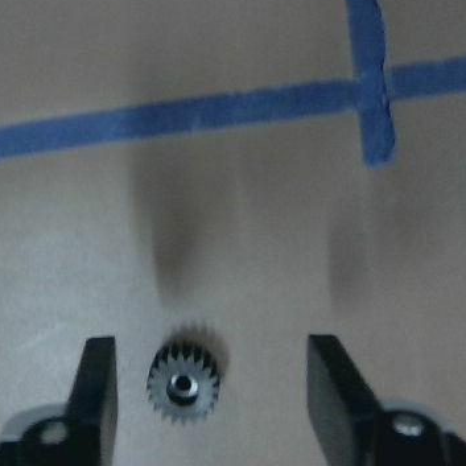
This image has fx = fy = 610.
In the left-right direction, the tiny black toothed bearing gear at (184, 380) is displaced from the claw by 6 mm left.
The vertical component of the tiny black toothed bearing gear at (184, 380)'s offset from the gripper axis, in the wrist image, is 16 mm down.
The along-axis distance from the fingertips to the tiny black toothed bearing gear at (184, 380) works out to 26 mm.
